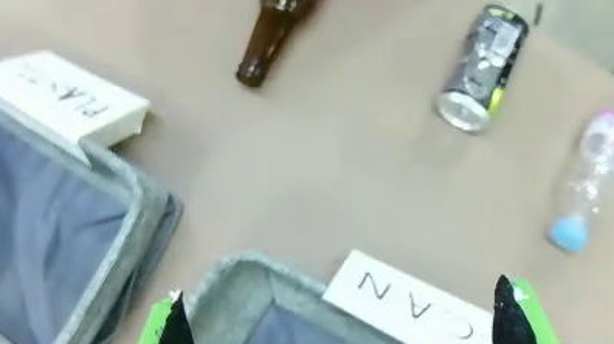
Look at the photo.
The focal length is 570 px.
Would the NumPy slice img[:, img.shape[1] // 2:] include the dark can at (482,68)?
yes
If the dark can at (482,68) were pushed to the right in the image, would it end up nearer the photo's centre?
no
